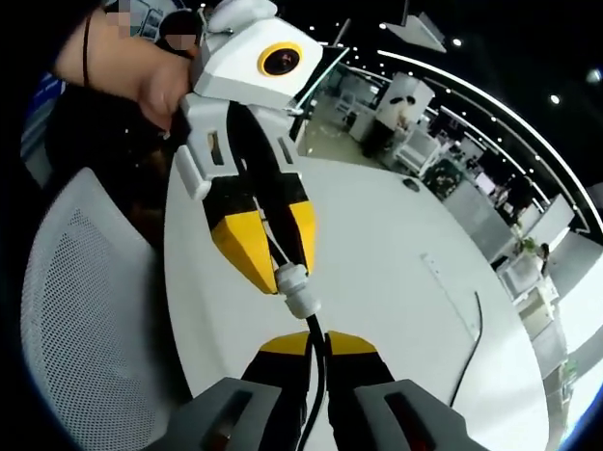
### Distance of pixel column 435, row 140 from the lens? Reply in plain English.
The distance from the camera to pixel column 435, row 140 comes out to 206.2 cm.

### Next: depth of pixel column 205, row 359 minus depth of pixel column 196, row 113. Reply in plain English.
The front-to-back separation from pixel column 196, row 113 back to pixel column 205, row 359 is 9.3 cm.

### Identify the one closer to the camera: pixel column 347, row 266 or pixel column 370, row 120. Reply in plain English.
Depth-wise, of pixel column 347, row 266 and pixel column 370, row 120, the nearer is pixel column 347, row 266.

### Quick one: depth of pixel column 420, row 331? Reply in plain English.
The distance from the camera to pixel column 420, row 331 comes out to 31.1 cm.

